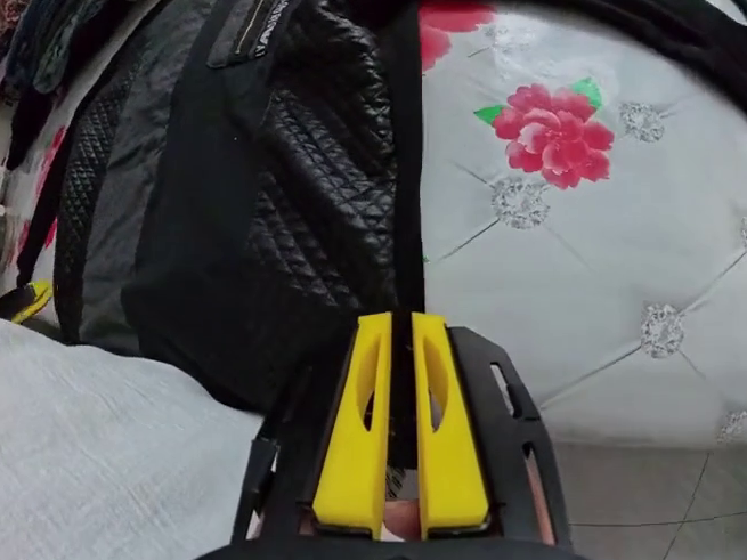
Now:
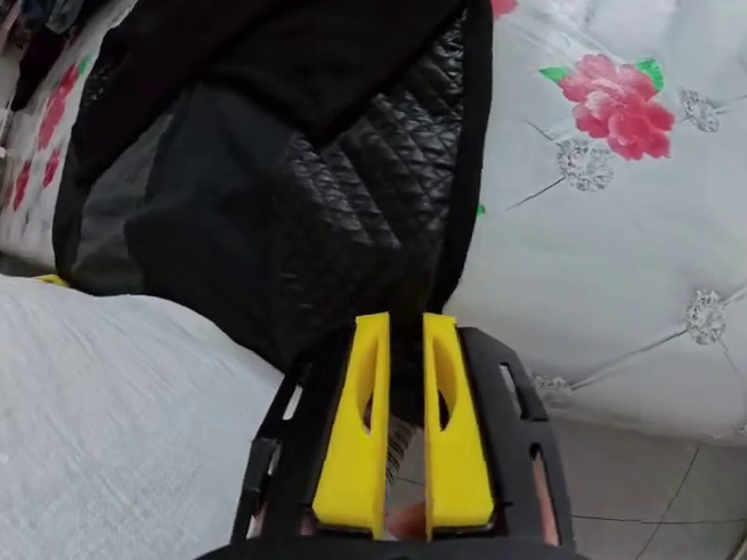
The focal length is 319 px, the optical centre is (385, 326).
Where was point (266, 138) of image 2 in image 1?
[232, 211]
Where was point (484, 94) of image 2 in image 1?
[416, 148]
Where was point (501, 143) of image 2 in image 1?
[436, 194]
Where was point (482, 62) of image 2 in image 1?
[413, 115]
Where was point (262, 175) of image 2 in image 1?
[232, 245]
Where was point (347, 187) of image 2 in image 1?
[309, 252]
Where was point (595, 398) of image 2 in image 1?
[554, 423]
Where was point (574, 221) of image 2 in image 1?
[511, 260]
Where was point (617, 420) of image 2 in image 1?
[581, 440]
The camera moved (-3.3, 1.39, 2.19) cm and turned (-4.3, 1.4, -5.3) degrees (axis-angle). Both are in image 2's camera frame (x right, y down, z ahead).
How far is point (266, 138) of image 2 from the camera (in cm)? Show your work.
Match in image 1: (232, 211)
Lens distortion: too large to triangulate
Depth ≈ 19.6 cm
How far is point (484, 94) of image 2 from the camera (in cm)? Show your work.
Match in image 1: (416, 148)
Lens distortion: too large to triangulate
Depth ≈ 16.2 cm
